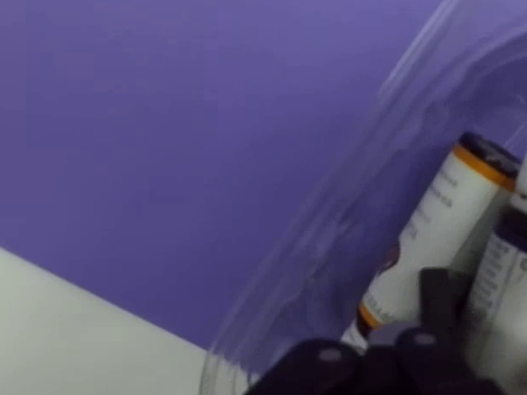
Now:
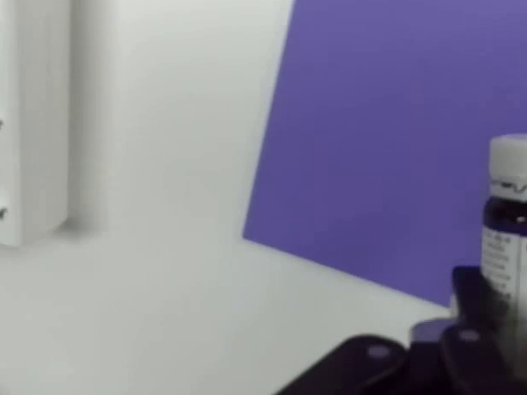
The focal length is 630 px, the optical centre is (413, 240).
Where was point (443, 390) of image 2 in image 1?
on the gripper
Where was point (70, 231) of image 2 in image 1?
out of view
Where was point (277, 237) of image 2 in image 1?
out of view
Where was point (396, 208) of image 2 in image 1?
[21, 118]
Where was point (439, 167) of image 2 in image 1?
[94, 59]
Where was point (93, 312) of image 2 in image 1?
out of view
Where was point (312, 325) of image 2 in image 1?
out of view
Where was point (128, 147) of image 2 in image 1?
out of view
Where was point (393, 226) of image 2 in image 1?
[15, 149]
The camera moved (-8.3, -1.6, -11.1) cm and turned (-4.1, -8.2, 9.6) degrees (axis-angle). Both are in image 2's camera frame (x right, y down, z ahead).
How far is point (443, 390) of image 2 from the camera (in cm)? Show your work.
Match in image 1: it moves with the camera, so can't triangulate
Estimated depth ≈ 11.9 cm
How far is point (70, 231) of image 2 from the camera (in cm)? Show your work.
Match in image 1: out of view, so can't triangulate
Estimated depth ≈ 32.3 cm
